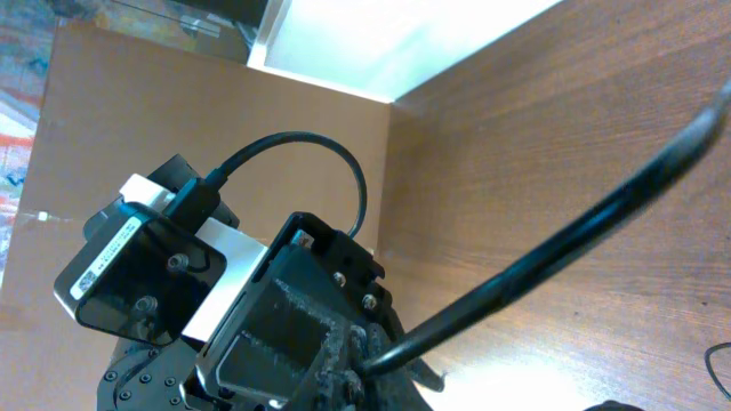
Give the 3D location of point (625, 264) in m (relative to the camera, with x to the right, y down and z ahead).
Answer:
(0.308, 0.069, 0.430)

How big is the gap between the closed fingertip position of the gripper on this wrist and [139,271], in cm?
9.2

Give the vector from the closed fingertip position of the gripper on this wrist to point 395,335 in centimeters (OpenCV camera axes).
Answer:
(1.6, 2.5, 7.7)

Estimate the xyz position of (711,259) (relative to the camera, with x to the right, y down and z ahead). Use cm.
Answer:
(34.2, 5.3, 36.0)

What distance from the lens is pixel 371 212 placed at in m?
1.004

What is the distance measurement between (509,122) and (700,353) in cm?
39.9

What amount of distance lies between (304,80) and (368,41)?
254 mm

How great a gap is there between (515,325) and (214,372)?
1.718 ft

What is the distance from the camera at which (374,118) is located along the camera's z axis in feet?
3.330

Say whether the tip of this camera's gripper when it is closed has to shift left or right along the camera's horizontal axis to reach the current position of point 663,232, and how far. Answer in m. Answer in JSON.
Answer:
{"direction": "right", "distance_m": 0.328}

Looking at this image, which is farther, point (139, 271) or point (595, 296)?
point (595, 296)

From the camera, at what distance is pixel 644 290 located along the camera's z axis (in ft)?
1.338

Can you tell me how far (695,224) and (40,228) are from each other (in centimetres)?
101.4

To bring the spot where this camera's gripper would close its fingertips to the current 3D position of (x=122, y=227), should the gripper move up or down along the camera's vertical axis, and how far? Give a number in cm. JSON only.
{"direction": "up", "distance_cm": 2.7}

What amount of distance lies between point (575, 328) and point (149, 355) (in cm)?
48.2

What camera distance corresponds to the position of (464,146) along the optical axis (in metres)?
0.729

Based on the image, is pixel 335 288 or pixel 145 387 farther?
pixel 145 387

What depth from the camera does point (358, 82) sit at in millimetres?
932

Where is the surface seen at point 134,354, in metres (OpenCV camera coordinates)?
(-0.136, 0.089, 0.218)

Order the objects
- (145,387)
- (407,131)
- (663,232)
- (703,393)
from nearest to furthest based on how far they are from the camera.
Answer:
1. (145,387)
2. (703,393)
3. (663,232)
4. (407,131)

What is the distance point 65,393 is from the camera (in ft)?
2.310

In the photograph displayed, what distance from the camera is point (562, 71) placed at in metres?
0.544

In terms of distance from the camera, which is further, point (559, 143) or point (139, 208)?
point (559, 143)

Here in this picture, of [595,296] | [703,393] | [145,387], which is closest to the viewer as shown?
[145,387]

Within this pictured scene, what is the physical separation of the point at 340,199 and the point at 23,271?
659 mm

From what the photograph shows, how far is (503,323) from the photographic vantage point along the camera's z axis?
1.910 ft

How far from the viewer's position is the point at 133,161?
0.775m
